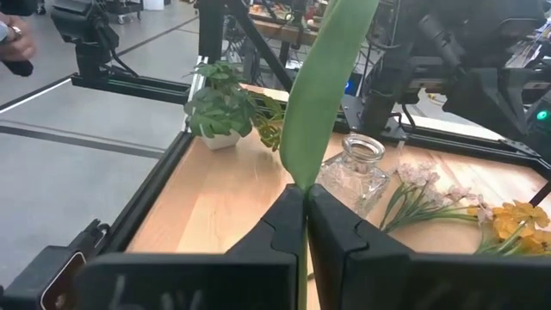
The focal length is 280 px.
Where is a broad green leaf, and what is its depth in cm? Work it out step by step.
Position in the image: (324, 73)
Edges: (296, 79), (342, 96)
Size in pixels = √((342 - 296)² + (96 - 79)²) = 49 px
True size ≈ 1.9 cm
Distance = focal length × true size / size in pixels = 280 × 1.9 / 49 = 10.9 cm
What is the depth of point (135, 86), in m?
0.579
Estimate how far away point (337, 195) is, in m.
0.295
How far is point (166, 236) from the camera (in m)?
0.308
